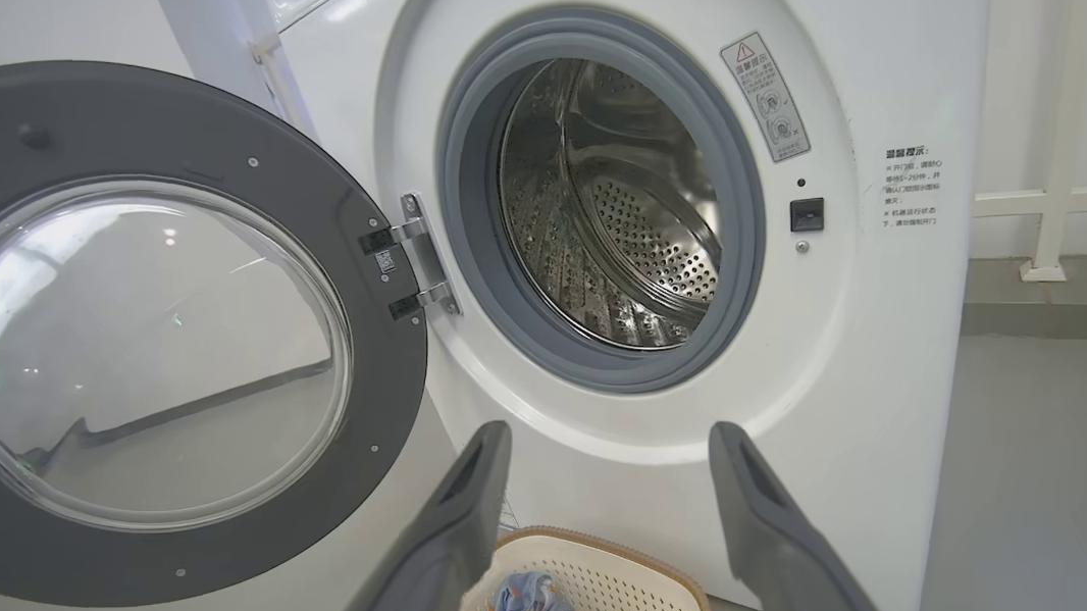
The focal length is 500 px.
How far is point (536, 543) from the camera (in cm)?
57.5
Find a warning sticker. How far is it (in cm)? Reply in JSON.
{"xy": [745, 56], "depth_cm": 30.0}
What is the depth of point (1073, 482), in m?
0.599
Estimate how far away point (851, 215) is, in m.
0.310
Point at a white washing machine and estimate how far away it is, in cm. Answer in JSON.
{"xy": [651, 257], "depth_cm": 73.8}
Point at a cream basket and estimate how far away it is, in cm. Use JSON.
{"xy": [623, 589], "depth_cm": 53.0}
